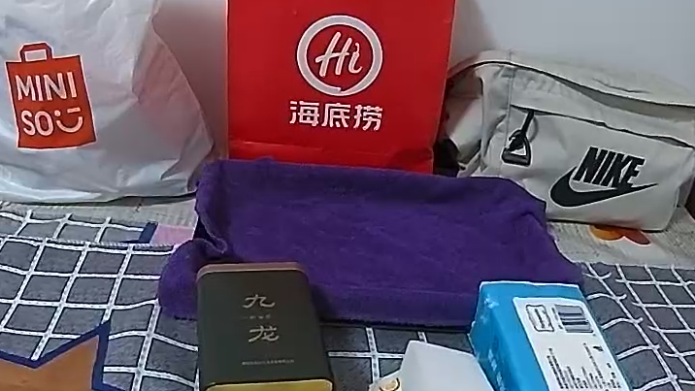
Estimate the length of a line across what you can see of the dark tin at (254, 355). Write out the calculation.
Physical size: about 7.8 cm
Endpoints: (198, 357), (327, 354)
Apparent size = sqrt((327 - 198)^2 + (357 - 354)^2) = 129 px
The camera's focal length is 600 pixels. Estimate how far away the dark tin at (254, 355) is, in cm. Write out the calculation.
Depth = focal length * physical size / apparent size = 600 * 7.8 / 129 = 36.3 cm
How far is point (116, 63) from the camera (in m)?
0.494
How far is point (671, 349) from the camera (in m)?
0.461
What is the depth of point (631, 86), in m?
0.602
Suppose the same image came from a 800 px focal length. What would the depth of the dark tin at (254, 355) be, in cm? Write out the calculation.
Depth = focal length * physical size / apparent size = 800 * 7.8 / 129 = 48.4 cm
